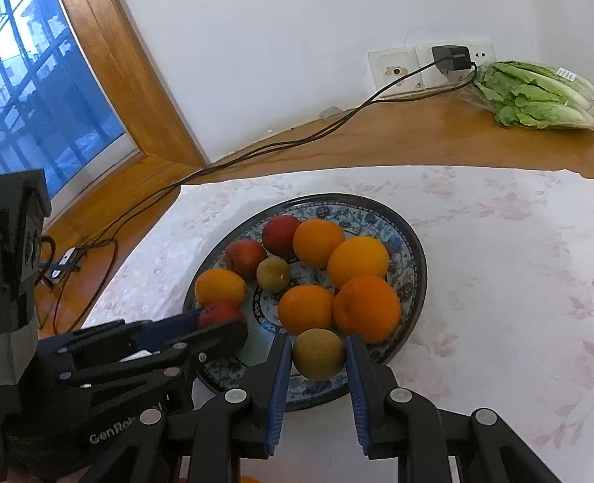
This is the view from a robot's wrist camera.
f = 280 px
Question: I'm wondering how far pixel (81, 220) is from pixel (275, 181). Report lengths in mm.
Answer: 498 mm

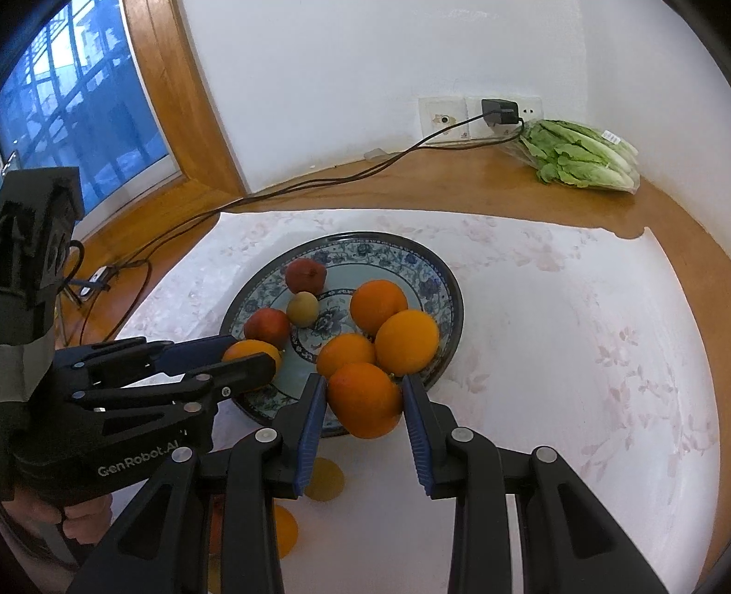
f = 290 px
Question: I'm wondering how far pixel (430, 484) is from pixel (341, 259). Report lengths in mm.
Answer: 204 mm

